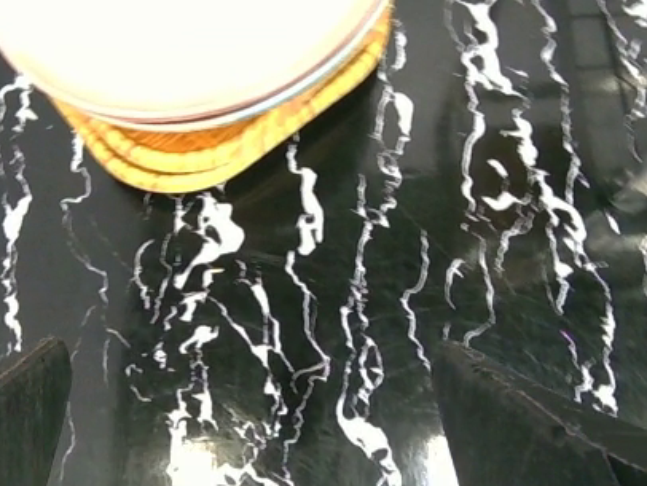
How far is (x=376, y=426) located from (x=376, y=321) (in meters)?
0.056

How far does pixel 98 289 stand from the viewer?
0.348m

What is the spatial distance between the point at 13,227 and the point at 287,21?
0.672ft

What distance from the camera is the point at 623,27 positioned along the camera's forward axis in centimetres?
39.7

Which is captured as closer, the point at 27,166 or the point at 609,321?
the point at 609,321

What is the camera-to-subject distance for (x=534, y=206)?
364mm

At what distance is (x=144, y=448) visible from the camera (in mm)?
323

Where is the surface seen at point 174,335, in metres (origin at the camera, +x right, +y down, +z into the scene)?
(-0.084, 0.052, 0.341)

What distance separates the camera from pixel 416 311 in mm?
346

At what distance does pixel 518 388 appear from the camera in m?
0.114

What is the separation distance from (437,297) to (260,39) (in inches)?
6.48

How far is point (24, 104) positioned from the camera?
38.3 cm

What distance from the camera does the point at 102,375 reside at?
1.096 ft

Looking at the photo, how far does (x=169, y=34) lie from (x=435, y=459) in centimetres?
25.0

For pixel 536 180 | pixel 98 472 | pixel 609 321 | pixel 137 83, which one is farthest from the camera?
pixel 536 180

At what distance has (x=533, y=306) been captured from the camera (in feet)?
1.138

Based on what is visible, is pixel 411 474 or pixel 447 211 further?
pixel 447 211

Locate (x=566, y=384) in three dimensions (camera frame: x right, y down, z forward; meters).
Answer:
(0.127, 0.075, 0.335)

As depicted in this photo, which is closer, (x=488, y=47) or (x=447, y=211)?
(x=447, y=211)

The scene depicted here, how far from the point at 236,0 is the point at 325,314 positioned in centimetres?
16.7

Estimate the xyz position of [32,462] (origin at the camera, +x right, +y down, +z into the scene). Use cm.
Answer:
(-5.8, 4.4, 11.7)

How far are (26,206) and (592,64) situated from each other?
349 mm

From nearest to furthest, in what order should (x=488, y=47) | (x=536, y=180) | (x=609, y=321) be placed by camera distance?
1. (x=609, y=321)
2. (x=536, y=180)
3. (x=488, y=47)
